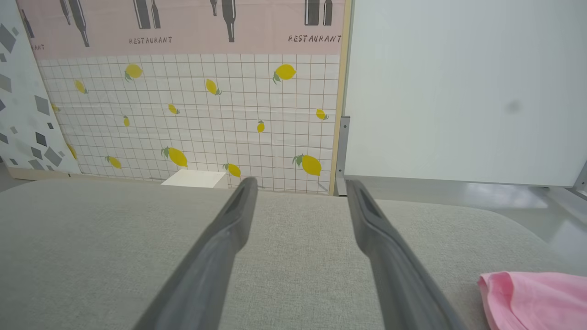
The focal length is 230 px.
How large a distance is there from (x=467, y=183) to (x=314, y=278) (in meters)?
1.089

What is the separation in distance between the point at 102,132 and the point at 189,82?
515 mm

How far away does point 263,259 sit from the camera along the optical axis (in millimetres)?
281

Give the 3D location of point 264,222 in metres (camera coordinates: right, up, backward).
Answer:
(-0.044, -0.091, -0.349)

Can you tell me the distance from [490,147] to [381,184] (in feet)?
1.535

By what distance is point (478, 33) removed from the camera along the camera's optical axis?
0.781m

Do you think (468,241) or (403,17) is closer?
(468,241)

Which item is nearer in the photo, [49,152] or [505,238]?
[505,238]

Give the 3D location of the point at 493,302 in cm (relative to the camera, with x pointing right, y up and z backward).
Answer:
(18.6, -12.9, -20.3)

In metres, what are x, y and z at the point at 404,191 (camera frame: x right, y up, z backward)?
(0.529, -0.136, -1.083)

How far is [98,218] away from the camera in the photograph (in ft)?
1.156

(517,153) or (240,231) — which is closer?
(240,231)

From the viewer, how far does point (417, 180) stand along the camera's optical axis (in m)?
1.052

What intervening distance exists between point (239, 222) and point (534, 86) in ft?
4.050

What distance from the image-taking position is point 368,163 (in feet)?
3.428

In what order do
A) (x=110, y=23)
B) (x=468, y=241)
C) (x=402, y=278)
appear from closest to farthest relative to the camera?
(x=402, y=278), (x=468, y=241), (x=110, y=23)

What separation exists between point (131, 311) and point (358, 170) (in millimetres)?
974

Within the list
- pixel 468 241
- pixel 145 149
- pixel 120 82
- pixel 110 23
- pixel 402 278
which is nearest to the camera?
pixel 402 278

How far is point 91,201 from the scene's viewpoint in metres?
0.402

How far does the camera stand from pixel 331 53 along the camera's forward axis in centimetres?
74.8

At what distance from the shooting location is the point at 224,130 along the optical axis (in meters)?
0.908

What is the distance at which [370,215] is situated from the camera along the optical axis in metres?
0.090

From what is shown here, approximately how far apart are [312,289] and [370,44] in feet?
2.872
